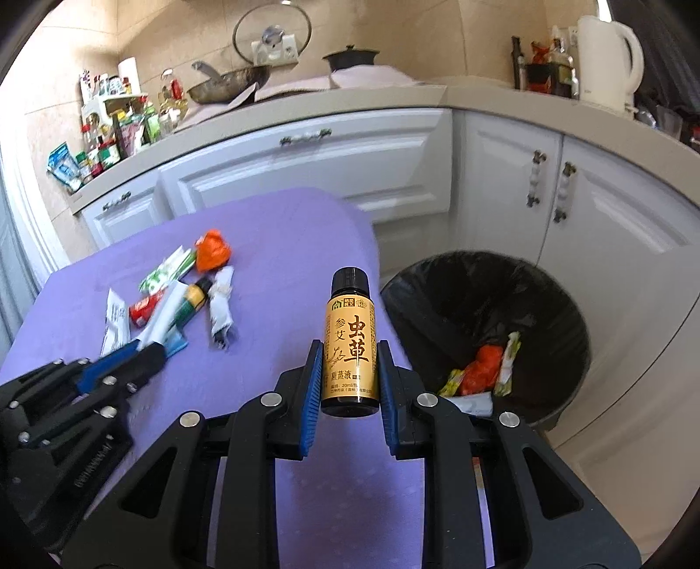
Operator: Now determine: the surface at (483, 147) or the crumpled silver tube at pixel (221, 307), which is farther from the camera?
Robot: the surface at (483, 147)
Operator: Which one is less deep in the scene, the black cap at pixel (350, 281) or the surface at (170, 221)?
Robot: the black cap at pixel (350, 281)
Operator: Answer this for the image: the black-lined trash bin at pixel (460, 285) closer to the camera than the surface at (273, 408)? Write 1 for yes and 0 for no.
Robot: 0
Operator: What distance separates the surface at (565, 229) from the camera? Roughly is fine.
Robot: around 38cm
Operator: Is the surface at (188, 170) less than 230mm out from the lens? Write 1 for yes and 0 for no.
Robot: 0
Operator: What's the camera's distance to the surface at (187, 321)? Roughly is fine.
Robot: around 21cm
